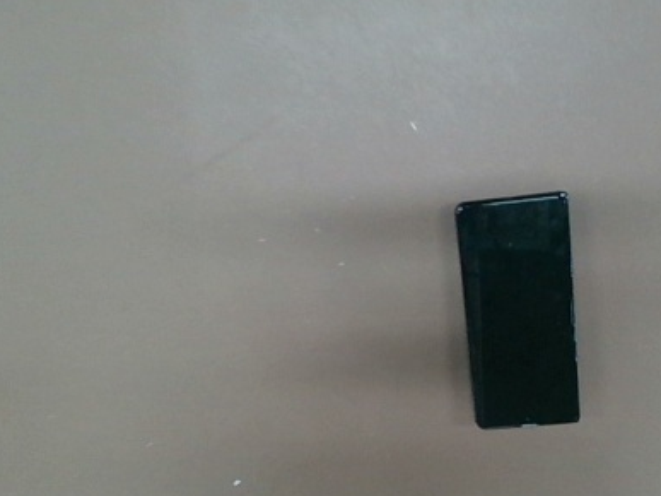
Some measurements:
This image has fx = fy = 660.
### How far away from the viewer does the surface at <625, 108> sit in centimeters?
39.4 cm

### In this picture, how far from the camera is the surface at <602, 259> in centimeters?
41.3 cm

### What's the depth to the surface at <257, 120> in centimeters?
42.9 cm

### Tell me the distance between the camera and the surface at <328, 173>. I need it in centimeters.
42.9 cm

